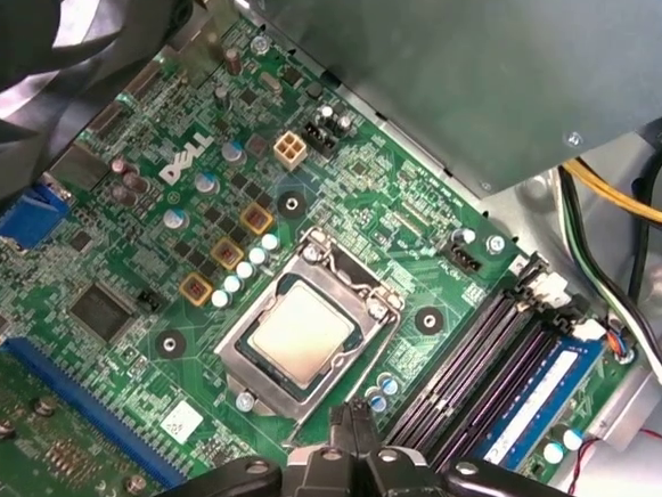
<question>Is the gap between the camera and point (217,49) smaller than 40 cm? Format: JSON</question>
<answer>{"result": true}</answer>
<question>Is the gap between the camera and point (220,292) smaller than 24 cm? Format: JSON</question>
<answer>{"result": true}</answer>
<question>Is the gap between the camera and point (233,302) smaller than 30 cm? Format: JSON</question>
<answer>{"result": true}</answer>
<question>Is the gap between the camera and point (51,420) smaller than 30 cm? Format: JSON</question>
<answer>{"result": true}</answer>
